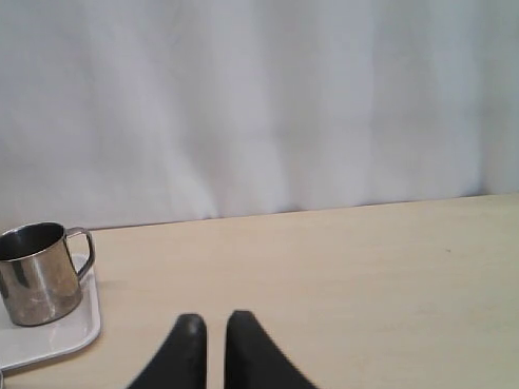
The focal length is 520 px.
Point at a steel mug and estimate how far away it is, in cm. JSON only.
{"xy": [27, 258], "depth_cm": 52.3}
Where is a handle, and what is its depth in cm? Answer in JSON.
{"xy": [77, 231], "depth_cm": 62.9}
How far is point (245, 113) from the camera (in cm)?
70.8
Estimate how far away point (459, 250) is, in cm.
60.2
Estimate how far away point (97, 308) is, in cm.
55.7
